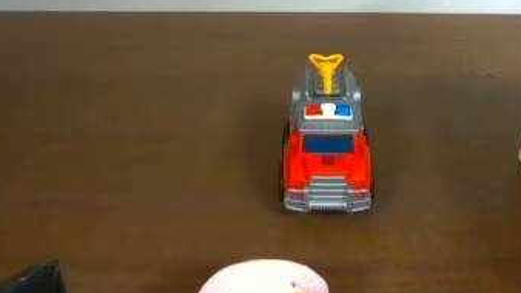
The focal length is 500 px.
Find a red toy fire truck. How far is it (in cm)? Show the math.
Pixel: (327, 170)
Opposite edges: (327, 56), (327, 210)
Apparent size = 210 − 56 = 154 px
Physical size ≈ 10.7 cm
Depth = focal length × physical size ÷ apparent size = 500 × 10.7 ÷ 154 = 34.7 cm
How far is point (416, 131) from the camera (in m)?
0.42
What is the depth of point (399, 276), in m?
0.30
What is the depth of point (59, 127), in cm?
42.8
